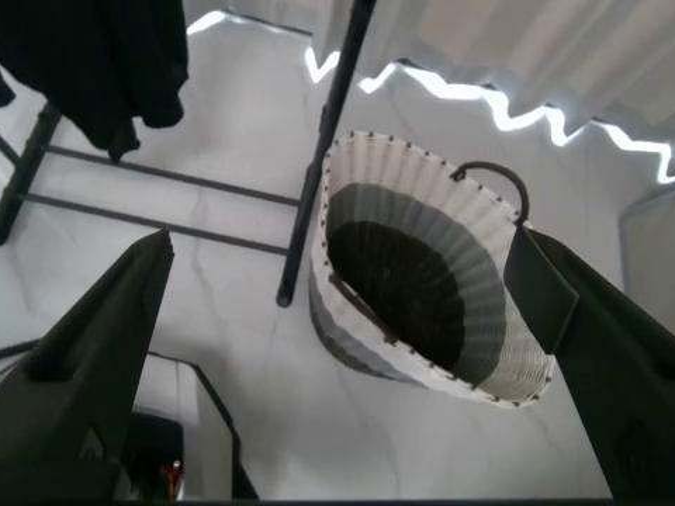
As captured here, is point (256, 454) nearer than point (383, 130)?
Yes

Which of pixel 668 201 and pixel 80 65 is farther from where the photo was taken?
pixel 668 201

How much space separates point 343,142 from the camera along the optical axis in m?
0.801

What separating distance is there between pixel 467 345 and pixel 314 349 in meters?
0.352

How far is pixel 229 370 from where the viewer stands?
1049 mm

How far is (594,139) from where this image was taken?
4.785ft

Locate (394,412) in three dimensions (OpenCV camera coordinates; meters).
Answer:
(0.133, 0.378, 1.089)

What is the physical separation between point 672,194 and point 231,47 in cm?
131.6

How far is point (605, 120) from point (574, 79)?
23.0cm

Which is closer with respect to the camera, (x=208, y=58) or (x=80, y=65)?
(x=80, y=65)

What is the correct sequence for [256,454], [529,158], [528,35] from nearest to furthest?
[256,454], [528,35], [529,158]

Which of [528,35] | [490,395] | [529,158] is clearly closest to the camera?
[490,395]

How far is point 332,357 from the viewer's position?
110.0 centimetres

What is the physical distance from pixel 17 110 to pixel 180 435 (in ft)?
3.223

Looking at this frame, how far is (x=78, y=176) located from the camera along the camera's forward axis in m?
1.121

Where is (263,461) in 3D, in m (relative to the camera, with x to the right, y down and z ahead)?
(-0.166, 0.466, 1.005)

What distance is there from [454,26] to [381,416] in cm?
102.3

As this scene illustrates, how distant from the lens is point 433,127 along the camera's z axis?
1.372 meters

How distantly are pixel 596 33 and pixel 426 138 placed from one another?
18.48 inches

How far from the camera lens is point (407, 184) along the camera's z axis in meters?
0.889

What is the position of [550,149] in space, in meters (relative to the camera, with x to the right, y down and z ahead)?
(0.642, -0.313, 1.422)

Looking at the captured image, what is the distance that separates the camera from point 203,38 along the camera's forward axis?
1.325m

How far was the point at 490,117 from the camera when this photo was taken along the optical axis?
1.416m
